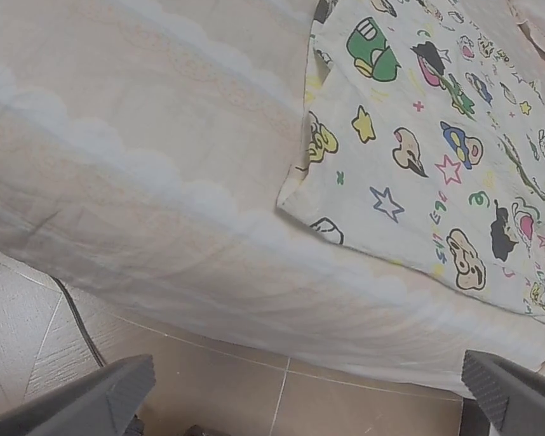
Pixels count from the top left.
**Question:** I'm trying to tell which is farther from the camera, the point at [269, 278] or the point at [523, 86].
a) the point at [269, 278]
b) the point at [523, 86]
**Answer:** b)

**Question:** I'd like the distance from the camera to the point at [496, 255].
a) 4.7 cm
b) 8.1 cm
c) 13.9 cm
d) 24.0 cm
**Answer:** d)

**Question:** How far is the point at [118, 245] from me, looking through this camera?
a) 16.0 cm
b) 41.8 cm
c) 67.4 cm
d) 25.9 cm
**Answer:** a)

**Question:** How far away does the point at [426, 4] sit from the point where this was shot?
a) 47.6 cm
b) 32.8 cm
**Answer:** b)

